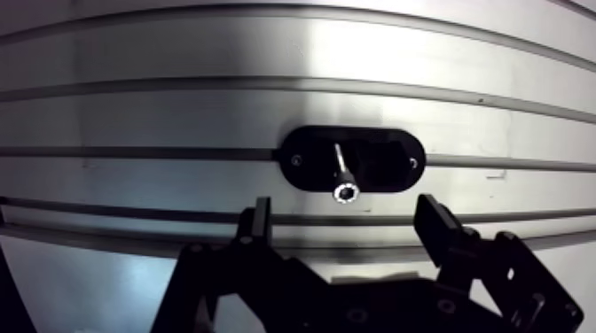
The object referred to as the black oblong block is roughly 105 mm long.
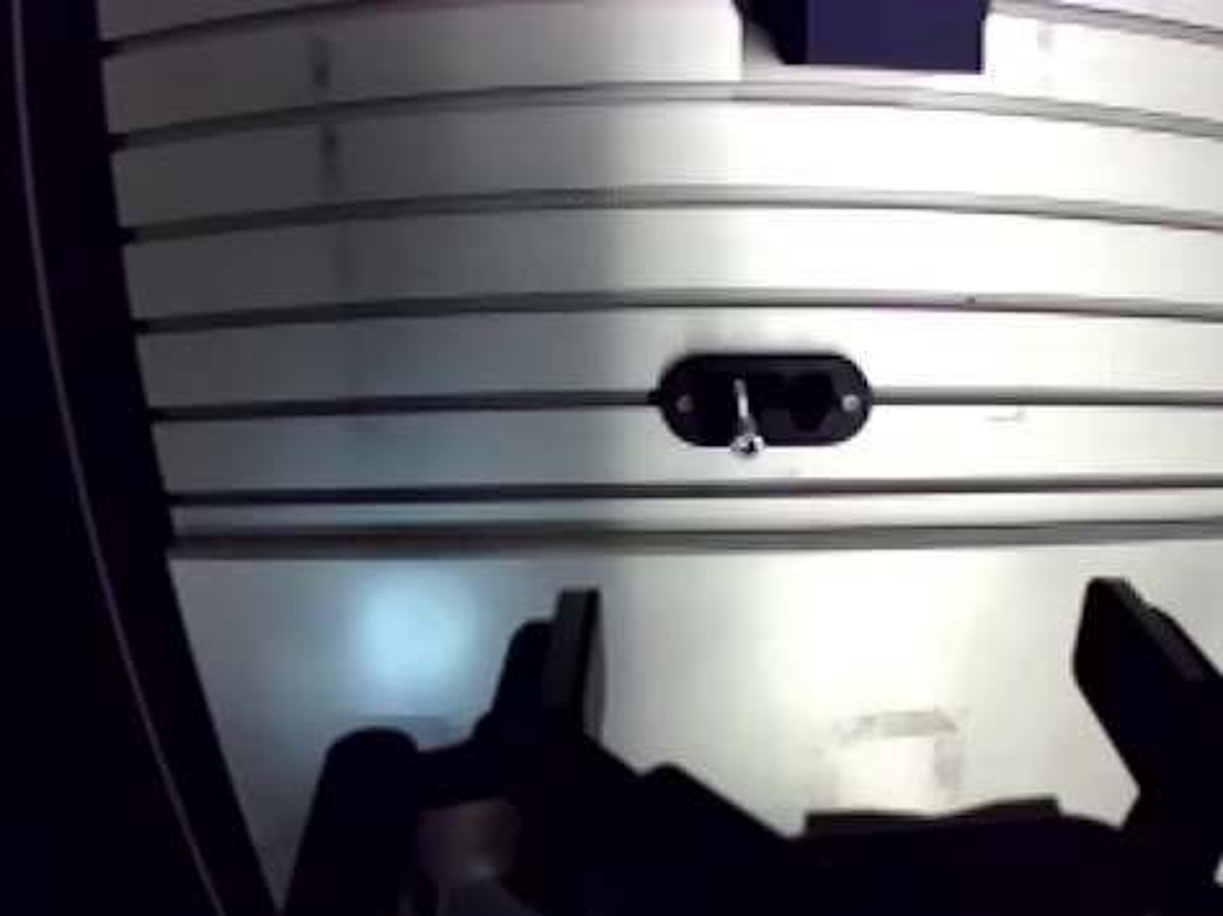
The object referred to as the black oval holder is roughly 109 mm long.
